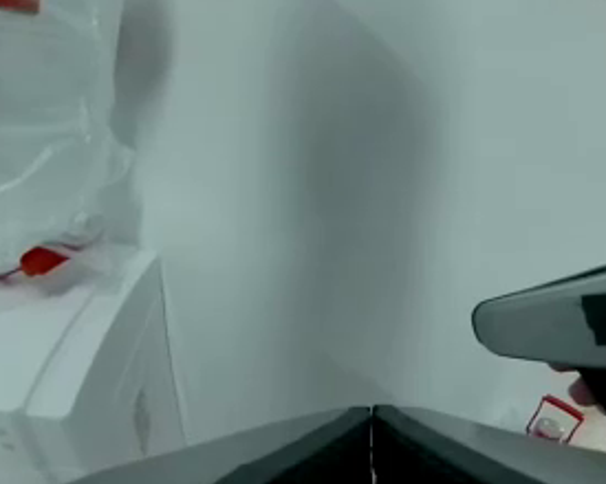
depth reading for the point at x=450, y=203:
0.462 m.
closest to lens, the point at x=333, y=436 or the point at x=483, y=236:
The point at x=333, y=436.
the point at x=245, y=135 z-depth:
0.393 m.
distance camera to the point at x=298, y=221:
0.433 m.
